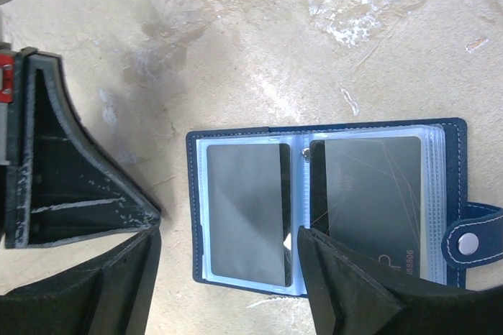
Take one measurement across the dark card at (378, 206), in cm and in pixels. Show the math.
Physical span ≈ 5.3 cm
Edges: (311, 206), (420, 206)
Span in pixels = 420 - 311 = 109 px
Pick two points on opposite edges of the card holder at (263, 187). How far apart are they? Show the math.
Physical span ≈ 16.0 cm
Edges: (191, 216), (468, 202)
Span in pixels = sqrt((468 - 191)^2 + (216 - 202)^2) = 277 px
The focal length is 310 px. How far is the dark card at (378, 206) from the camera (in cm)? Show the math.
Depth = focal length * physical span / span in pixels = 310 * 5.3 / 109 = 15.1 cm
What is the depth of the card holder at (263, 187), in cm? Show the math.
Depth = focal length * physical span / span in pixels = 310 * 16.0 / 277 = 17.9 cm
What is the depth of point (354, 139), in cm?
16.5
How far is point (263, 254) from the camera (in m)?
0.199
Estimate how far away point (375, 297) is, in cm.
7.0
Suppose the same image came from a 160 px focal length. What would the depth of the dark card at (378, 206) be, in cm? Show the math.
Depth = focal length * physical span / span in pixels = 160 * 5.3 / 109 = 7.8 cm
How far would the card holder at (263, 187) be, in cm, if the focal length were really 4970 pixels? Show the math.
Depth = focal length * physical span / span in pixels = 4970 * 16.0 / 277 = 287.1 cm
